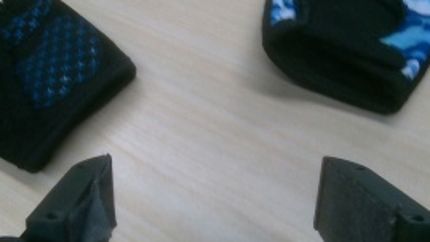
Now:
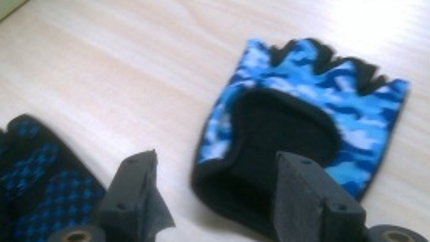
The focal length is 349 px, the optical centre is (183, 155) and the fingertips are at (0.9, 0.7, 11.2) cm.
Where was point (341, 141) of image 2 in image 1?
[405, 10]
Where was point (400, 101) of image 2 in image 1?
out of view
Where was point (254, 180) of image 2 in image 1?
[330, 38]
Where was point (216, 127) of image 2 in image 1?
out of view
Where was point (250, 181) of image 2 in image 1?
[325, 40]
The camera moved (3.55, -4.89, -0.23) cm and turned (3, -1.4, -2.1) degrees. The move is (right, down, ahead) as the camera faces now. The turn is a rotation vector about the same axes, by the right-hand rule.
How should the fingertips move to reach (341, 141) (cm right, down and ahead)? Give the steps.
Same point in image 1: (405, 10)
Lens distortion: small
With the camera's turn undone = (405, 10) rotated by (-3, 1.4, 2.1) degrees = (417, 37)
Shift in y = 37 - 141 = -104 px
Pixels from centre = 37 - 155 = -118 px
Depth = (focal length * move down - pixels from centre * move ahead) / shift = (349 * (-4.89) - (-118) * (-0.23)) / (-104) = (-1706.61 - 27.14) / (-104) = -1733.75 / (-104) = 16.7 cm
Right of the camera = (x - centre x) * depth / focal length = (341 - 183) * 16.7 / 349 = 7.6 cm
Down from the camera = (y - centre y) * depth / focal length = (141 - 155) * 16.7 / 349 = -0.7 cm
From the fingertips = (right, down, depth) - fingertips = (7.6, -0.7, 16.7) - (0.9, 0.7, 11.2) = (6.7, -1.4, 5.5) cm
Would closing now pinch that exact spot? no
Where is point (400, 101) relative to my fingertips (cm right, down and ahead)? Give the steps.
Same point in image 1: out of view, so can't triangulate
Estimated depth: about 17.6 cm
Right of the camera: about 11.1 cm
Down from the camera: about -2.7 cm
From the fingertips = (right, down, depth) - fingertips = (11.1, -2.7, 17.6) - (0.9, 0.7, 11.2) = (10.2, -3.4, 6.4) cm
Would closing now pinch that exact spot? no
